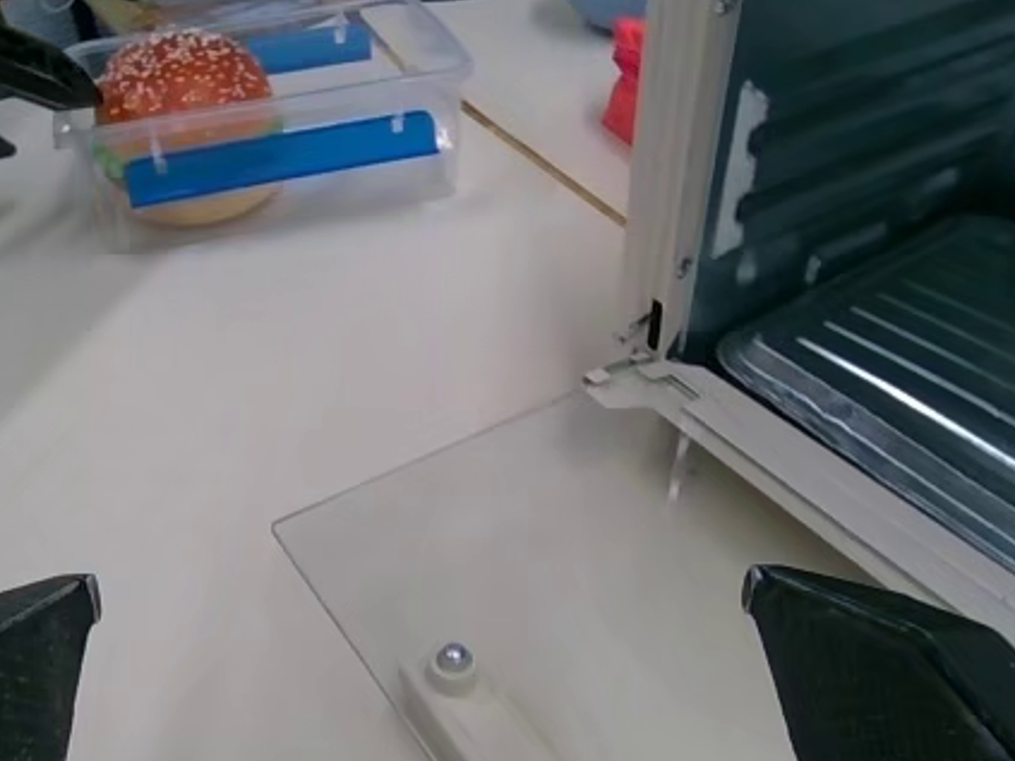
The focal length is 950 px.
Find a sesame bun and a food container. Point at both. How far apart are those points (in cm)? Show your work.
Sesame bun: pixel (171, 73), depth: about 43.1 cm
Food container: pixel (358, 121), depth: about 43.3 cm
Offset in the image plane: about 8.8 cm
Depth offset = 43.3 - 43.1 = 0.2 cm
Total distance = sqrt(offset in the image plane^2 + depth offset^2) = sqrt(8.8^2 + 0.2^2) = 8.8 cm
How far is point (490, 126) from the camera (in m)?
0.532
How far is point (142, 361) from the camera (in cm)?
39.5
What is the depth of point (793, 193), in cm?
29.9
